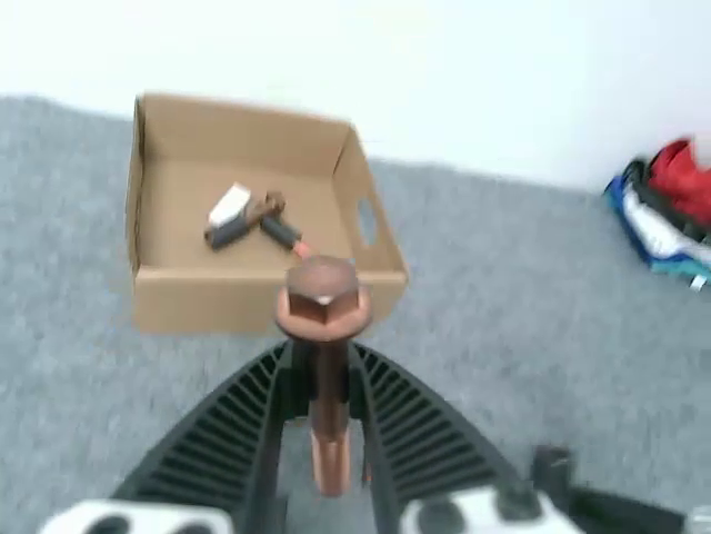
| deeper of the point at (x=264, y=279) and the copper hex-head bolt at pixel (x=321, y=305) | the point at (x=264, y=279) |
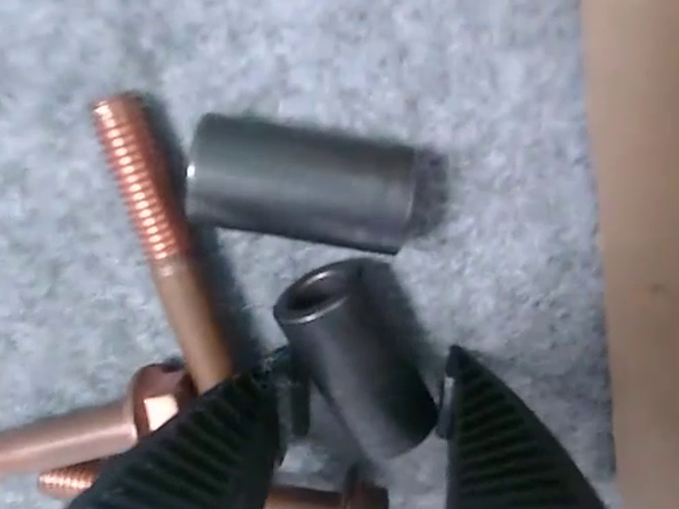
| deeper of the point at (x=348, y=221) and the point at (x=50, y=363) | the point at (x=50, y=363) |
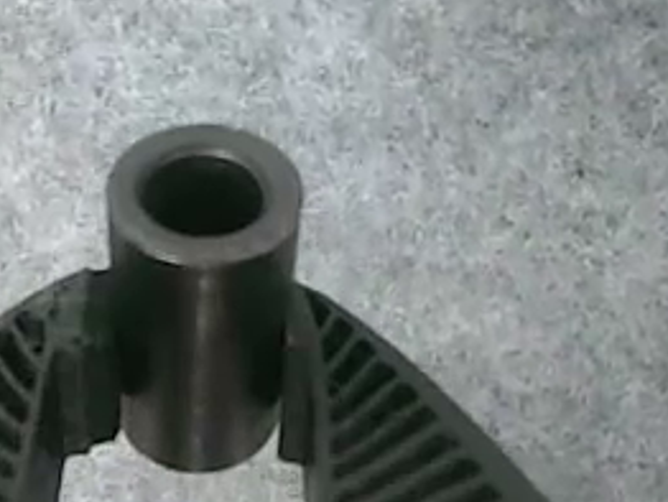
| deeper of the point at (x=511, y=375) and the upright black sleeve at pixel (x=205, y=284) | the point at (x=511, y=375) |
